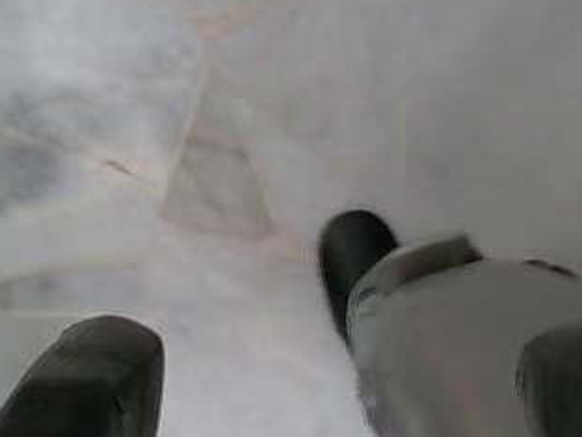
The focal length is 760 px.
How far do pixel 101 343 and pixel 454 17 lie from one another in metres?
0.58

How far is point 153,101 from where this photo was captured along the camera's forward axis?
24.61 inches

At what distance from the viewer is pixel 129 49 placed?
0.62m

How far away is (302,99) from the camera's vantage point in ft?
2.04

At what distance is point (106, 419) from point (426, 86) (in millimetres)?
582

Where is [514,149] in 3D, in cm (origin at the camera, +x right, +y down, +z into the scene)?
(18.3, -5.5, 63.0)

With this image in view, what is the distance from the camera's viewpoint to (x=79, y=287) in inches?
24.75

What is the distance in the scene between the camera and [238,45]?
0.62 meters

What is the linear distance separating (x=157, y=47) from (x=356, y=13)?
0.16 meters

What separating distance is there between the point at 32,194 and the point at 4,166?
3.2cm

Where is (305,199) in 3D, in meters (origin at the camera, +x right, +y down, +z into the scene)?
(0.012, -0.014, 0.624)

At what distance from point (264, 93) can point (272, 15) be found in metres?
0.06

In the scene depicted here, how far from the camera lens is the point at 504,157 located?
630 millimetres

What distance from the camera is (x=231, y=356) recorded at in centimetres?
62.8

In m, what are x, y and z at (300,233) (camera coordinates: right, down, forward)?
(0.008, 0.013, 0.626)

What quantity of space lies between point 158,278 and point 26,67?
19.9cm

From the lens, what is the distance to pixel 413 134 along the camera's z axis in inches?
24.60

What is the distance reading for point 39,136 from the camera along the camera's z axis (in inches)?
24.70
